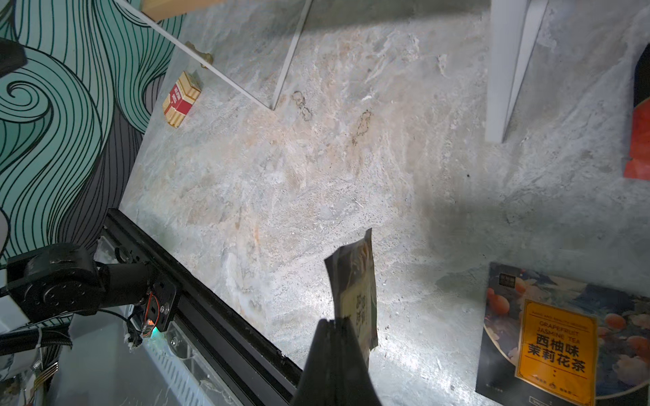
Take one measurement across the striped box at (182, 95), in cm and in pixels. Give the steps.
Real size ≈ 9.5 cm
Edge pixels: (166, 121), (193, 80)
Size in pixels = sqrt((193 - 166)^2 + (121 - 80)^2) = 49 px
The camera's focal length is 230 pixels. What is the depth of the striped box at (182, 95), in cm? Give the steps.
Distance = focal length * real size / size in pixels = 230 * 9.5 / 49 = 44.6 cm
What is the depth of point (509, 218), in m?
0.177
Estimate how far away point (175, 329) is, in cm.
34.5
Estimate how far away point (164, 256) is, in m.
0.410
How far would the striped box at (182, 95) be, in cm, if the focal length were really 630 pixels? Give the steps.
Distance = focal length * real size / size in pixels = 630 * 9.5 / 49 = 122.1 cm
